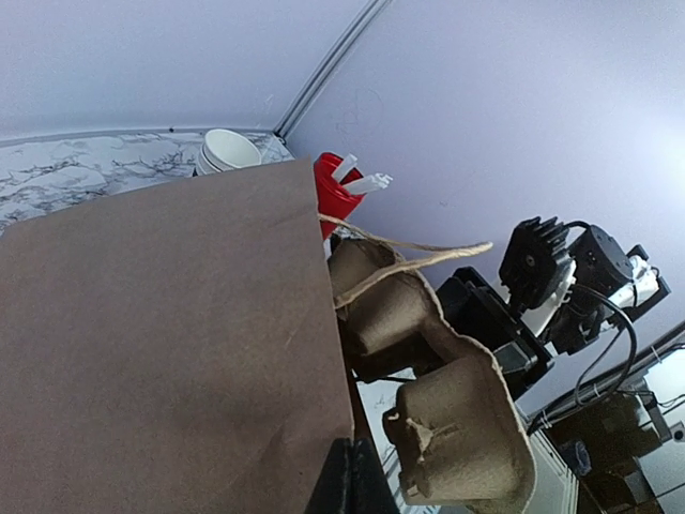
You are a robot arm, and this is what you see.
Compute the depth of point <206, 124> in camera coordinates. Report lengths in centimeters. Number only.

73.4

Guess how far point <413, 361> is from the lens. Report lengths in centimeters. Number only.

20.9

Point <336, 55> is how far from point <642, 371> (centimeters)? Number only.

102.9

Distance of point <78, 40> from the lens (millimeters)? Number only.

363

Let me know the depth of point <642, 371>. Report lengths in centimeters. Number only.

57.9

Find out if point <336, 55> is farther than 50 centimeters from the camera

yes

